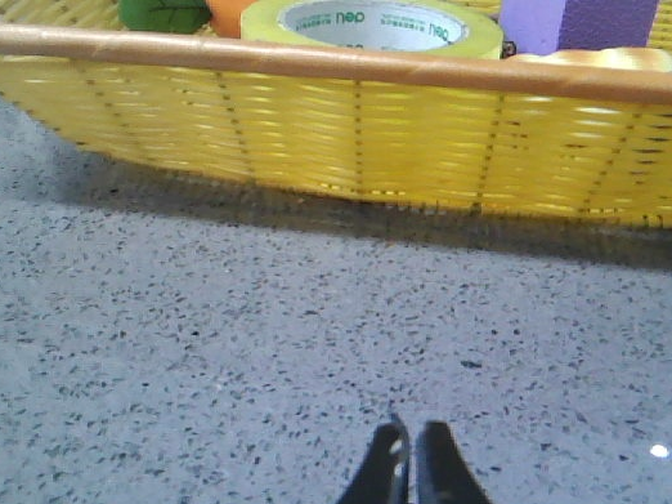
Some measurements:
<question>How should I move, left or right, to get my gripper in line with the tape @ (429, 26)?</question>
<answer>right</answer>
<question>From the tips of the fingers, how far forward along the approach axis is the yellow basket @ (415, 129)?</question>
<answer>119 mm</answer>
<question>Still short of the tape @ (429, 26) after the jaws advance 400 mm straight ahead?</question>
<answer>no</answer>
<question>What translation, sideways and vertical only, points the jaws at the yellow basket?</question>
<answer>3 mm to the right and 49 mm up</answer>
<question>The tape @ (429, 26) relative to the end effector axis, up/down, as seen from the wrist camera?</question>
<answer>85 mm up</answer>
